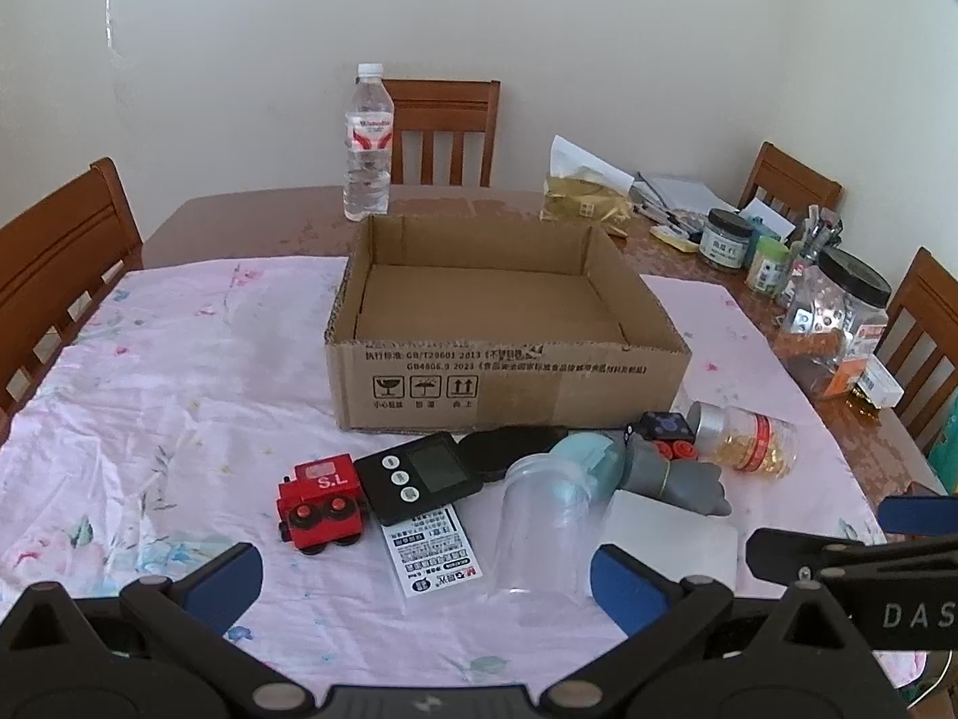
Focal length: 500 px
To push the red toy train seen at (318, 507) out of the shot without it ever being centred, should the camera turn left or right?
A. right
B. left

A

Is it false that the red toy train seen at (318, 507) sits left of the photo's centre?
A. no
B. yes

A

